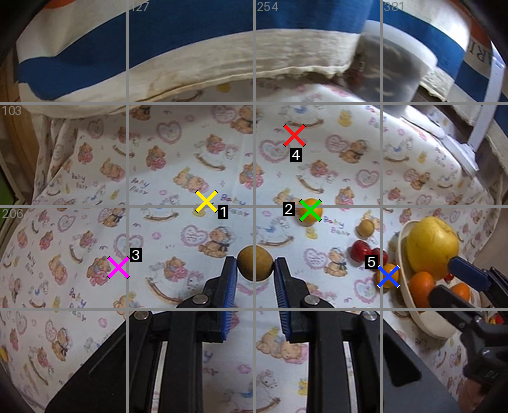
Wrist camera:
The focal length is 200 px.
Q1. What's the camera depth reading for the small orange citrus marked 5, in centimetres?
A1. 17.1 centimetres

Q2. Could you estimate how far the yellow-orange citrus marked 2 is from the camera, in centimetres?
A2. 21.7 centimetres

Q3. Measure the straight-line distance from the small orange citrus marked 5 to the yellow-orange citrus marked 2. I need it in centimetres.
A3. 12.2 centimetres

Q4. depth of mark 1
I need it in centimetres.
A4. 22.8 centimetres

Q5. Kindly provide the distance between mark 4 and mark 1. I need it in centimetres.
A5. 12.8 centimetres

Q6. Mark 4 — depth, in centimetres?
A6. 20.3 centimetres

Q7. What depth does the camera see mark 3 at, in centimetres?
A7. 15.6 centimetres

